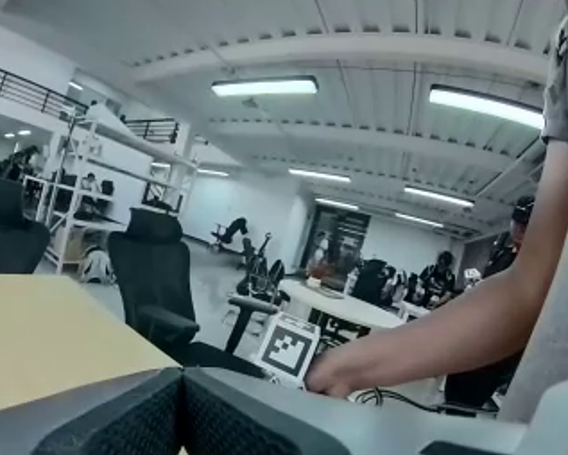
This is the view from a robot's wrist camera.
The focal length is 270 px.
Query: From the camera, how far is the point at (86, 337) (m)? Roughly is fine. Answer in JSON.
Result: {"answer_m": 0.44}
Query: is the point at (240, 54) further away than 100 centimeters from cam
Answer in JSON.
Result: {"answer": true}
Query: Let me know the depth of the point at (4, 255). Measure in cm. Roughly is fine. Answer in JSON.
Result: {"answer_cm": 54}
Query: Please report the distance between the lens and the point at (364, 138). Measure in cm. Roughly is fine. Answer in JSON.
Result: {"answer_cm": 397}
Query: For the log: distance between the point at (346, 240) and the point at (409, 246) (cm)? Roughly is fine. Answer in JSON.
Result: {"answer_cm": 131}
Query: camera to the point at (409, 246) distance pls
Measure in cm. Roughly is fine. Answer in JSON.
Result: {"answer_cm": 563}
